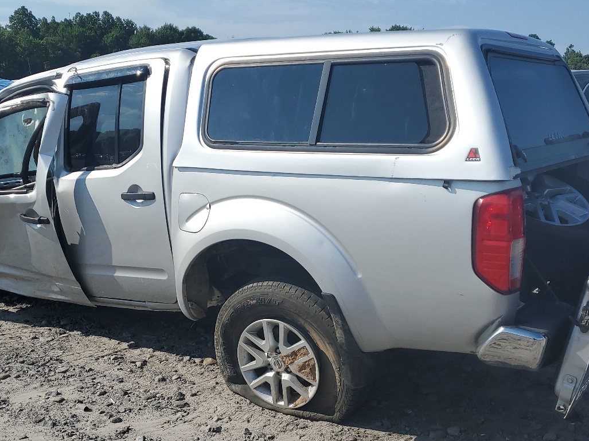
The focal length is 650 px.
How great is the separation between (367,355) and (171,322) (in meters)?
2.35

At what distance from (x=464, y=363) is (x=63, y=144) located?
3.17m

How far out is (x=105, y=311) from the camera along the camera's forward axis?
18.5 feet

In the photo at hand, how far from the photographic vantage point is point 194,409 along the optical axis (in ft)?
13.0

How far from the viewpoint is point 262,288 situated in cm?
369

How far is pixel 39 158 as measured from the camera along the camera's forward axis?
459 centimetres

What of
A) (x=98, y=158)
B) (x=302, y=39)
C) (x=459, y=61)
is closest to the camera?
(x=459, y=61)

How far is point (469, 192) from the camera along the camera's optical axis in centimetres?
299

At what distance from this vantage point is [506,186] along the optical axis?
2943 millimetres

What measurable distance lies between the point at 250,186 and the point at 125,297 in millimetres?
1476

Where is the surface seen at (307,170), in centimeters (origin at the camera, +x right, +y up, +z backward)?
(7, 26, -345)

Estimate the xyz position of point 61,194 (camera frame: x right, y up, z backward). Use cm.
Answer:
(-163, 18, -452)

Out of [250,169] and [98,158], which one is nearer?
[250,169]

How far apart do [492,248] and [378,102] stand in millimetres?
962

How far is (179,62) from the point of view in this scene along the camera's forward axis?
4.18 meters

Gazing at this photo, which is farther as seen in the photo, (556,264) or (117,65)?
(117,65)

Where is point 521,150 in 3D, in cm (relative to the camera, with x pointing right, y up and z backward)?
(113, 35, -338)

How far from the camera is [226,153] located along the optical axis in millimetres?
3789

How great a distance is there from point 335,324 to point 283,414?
80cm

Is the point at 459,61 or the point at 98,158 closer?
the point at 459,61

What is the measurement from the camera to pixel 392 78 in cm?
337

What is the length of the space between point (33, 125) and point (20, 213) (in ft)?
2.29

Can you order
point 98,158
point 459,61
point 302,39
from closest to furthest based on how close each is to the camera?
point 459,61
point 302,39
point 98,158
